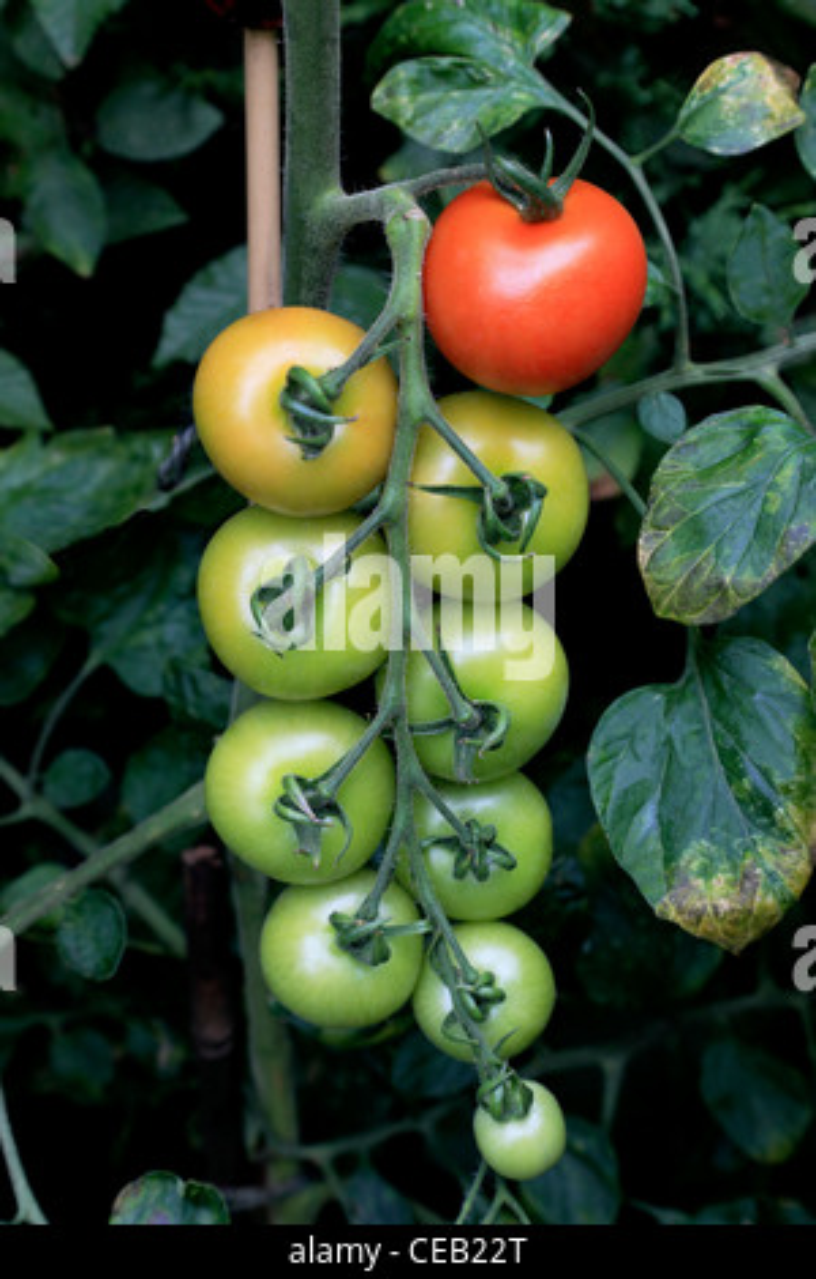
Let me know whether the green tomato @ x=325, y=621 exceeds 3 cm in width. Format: JSON Answer: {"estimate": true}
how wide the ripe red tomato @ x=531, y=289 is in cm? Format: JSON Answer: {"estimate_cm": 5}
I need the length of the cluster of tomatoes. (Unit: cm) Format: JSON Answer: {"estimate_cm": 21}
Figure out whether the ripe red tomato @ x=531, y=289 or the serrated green leaf @ x=452, y=102 is nearer the camera. Format: JSON Answer: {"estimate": "ripe red tomato"}
